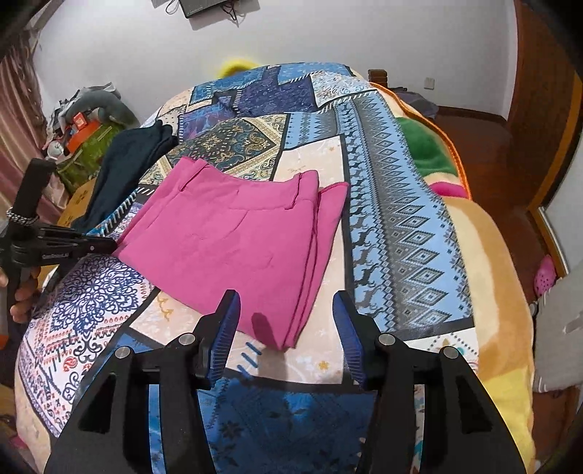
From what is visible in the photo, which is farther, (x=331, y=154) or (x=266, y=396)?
(x=331, y=154)

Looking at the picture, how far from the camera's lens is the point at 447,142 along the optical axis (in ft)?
0.743

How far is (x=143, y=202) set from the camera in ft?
0.978

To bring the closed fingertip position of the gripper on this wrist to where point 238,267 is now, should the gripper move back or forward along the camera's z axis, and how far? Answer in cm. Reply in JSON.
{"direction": "forward", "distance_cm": 4.8}

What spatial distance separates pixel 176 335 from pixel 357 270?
144 mm

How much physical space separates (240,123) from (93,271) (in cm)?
33.5

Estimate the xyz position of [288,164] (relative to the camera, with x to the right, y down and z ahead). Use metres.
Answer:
(0.005, -0.105, 0.296)

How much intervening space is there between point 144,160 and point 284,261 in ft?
1.227

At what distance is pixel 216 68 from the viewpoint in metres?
1.057

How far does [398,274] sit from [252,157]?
0.887ft

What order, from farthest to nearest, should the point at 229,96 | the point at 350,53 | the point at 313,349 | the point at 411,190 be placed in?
the point at 350,53 > the point at 229,96 > the point at 411,190 > the point at 313,349

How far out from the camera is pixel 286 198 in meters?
0.213

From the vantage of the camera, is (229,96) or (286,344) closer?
(286,344)

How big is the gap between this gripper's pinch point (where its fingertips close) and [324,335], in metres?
0.040

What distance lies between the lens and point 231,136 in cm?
34.0

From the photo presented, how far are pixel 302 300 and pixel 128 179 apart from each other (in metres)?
0.375

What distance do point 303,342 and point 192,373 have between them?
97 millimetres

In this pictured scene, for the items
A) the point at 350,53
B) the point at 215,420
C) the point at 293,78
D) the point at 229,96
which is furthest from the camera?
the point at 350,53

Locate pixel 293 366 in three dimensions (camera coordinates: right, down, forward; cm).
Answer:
(0.6, 8.4, 13.4)

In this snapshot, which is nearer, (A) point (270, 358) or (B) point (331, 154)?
(A) point (270, 358)

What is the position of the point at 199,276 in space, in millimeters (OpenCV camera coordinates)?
(-73, 30, 180)

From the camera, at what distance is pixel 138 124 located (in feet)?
4.305

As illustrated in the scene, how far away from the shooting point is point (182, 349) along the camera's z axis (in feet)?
0.227

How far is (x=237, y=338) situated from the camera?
15.4cm

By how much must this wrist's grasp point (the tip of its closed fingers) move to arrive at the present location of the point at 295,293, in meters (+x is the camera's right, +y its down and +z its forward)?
(0.006, 0.000, 0.026)

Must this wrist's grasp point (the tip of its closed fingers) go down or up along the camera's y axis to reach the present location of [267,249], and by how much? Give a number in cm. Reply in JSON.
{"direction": "up", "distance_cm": 3.0}

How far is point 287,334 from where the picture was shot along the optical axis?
142 mm
